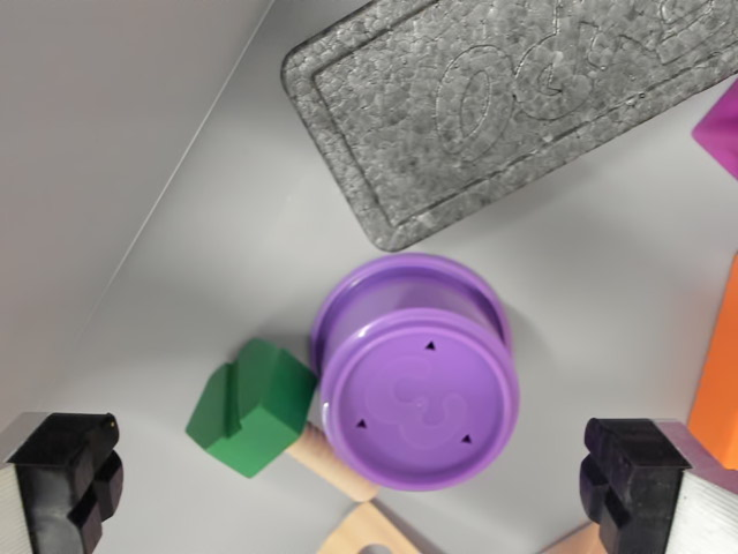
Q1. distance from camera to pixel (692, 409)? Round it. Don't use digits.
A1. seven inches

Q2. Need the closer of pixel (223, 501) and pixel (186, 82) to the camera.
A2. pixel (186, 82)

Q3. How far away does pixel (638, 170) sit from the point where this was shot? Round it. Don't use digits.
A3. six inches

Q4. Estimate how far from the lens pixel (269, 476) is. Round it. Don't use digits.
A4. seven inches

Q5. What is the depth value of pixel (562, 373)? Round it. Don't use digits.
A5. seven inches

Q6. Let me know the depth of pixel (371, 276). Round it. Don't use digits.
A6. seven inches

